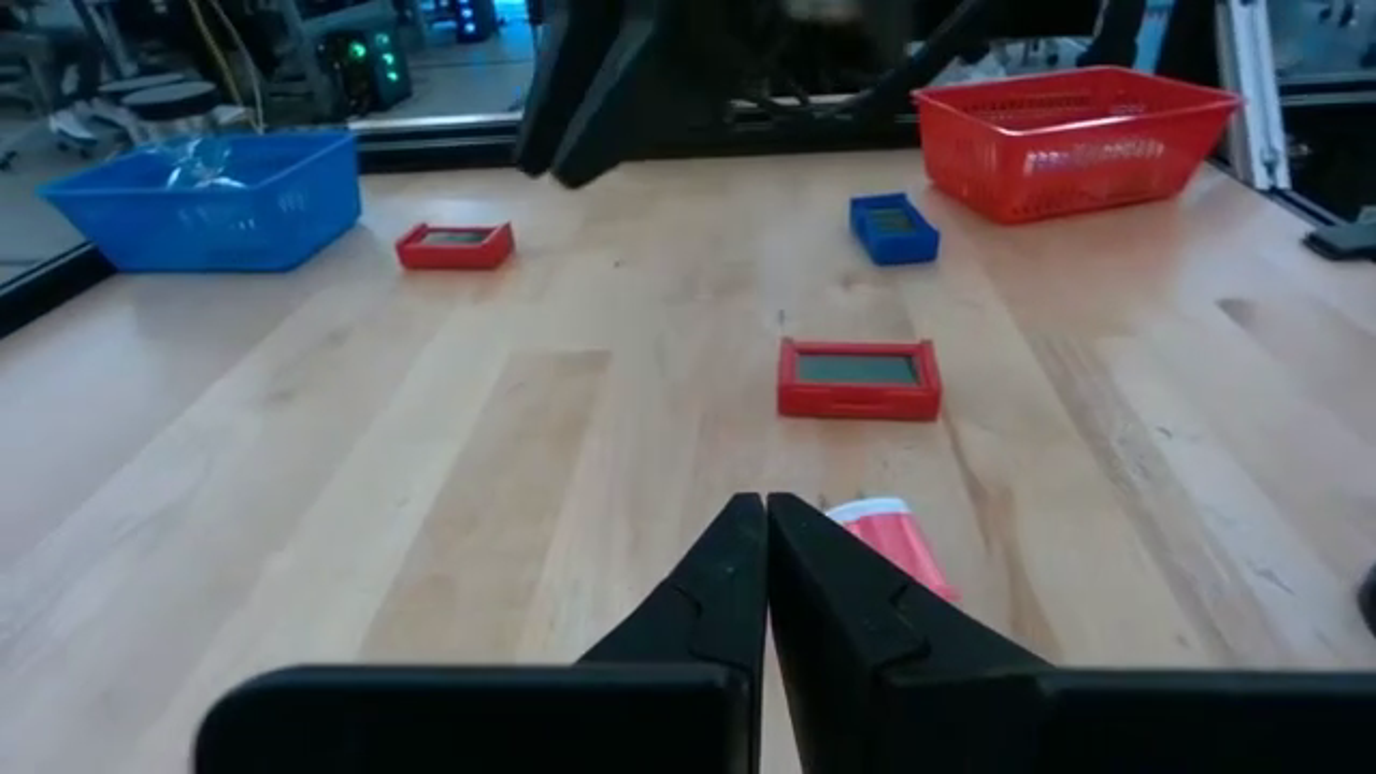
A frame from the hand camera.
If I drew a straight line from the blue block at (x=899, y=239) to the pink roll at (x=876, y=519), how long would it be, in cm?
22.1 cm
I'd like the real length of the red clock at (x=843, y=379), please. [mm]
60 mm
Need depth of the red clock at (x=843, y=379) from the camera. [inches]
10.8 in
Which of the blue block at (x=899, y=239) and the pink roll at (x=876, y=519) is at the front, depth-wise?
The pink roll
